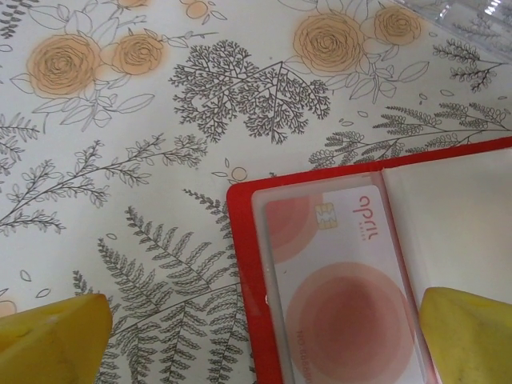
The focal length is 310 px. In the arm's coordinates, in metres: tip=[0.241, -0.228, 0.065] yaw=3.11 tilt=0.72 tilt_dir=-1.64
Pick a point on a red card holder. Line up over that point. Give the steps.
Red card holder: pixel (240, 264)
Spot straight below the gripper: (260, 298)
Gap right in the image ~ -0.009 m
Gap up in the image ~ 0.014 m
Image right, in the arm's axes = (cos(yaw), sin(yaw)) = (cos(3.11), sin(3.11)) = (-1.000, 0.032)
Image up, in the arm's axes = (-sin(yaw), cos(yaw)) = (-0.032, -1.000)
Move = gap right * image right + gap up * image up = -0.009 * (-1.000, 0.032) + 0.014 * (-0.032, -1.000) = (0.009, -0.014) m
Target = tip + move = (0.241, -0.228) + (0.009, -0.014) = (0.250, -0.242) m
Distance to move = sqrt(0.009**2 + (-0.014)**2) = 0.017 m
Already lined up (within 0.02 m)? 0.017 < 0.02, so yes
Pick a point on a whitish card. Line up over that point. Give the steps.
Whitish card: pixel (344, 272)
Spot straight below the gripper: (260, 298)
Gap right in the image ~ 0.037 m
Gap up in the image ~ 0.010 m
Image right, in the arm's axes = (cos(yaw), sin(yaw)) = (cos(3.11), sin(3.11)) = (-1.000, 0.032)
Image up, in the arm's axes = (-sin(yaw), cos(yaw)) = (-0.032, -1.000)
Move = gap right * image right + gap up * image up = 0.037 * (-1.000, 0.032) + 0.010 * (-0.032, -1.000) = (-0.037, -0.009) m
Target = tip + move = (0.241, -0.228) + (-0.037, -0.009) = (0.204, -0.237) m
Distance to move = sqrt((-0.037)**2 + (-0.009)**2) = 0.038 m
Already lined up (within 0.02 m)? 0.038 >= 0.02, so no
